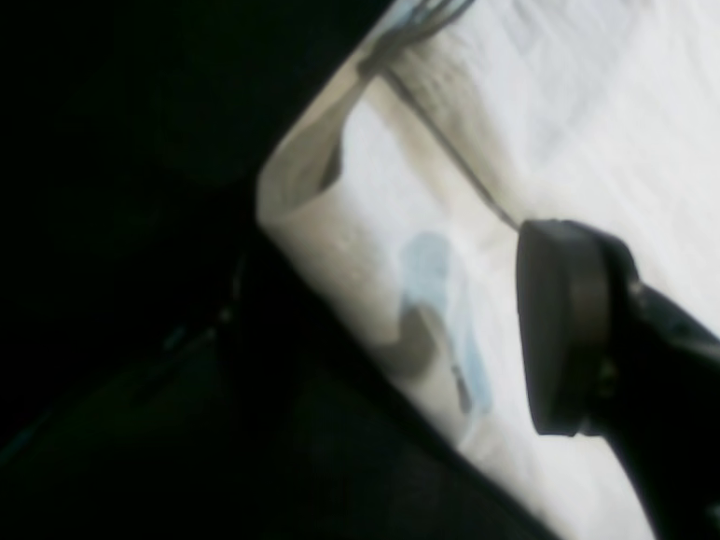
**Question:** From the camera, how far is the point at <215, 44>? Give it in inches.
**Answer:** 4.7

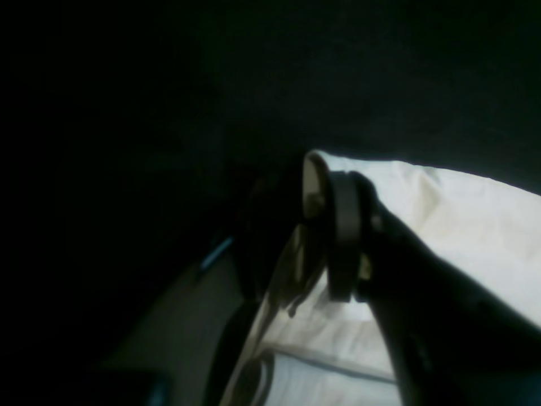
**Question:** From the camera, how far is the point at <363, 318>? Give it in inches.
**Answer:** 6.9

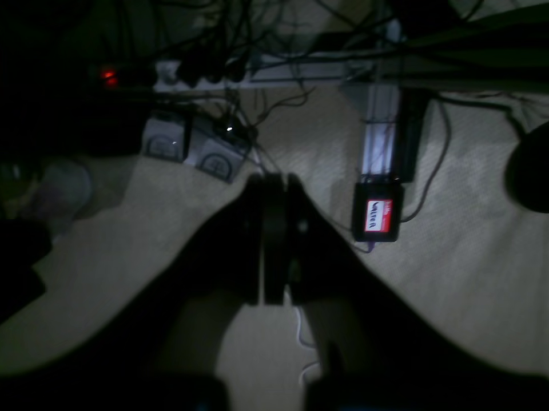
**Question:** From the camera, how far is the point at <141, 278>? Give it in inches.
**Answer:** 33.3

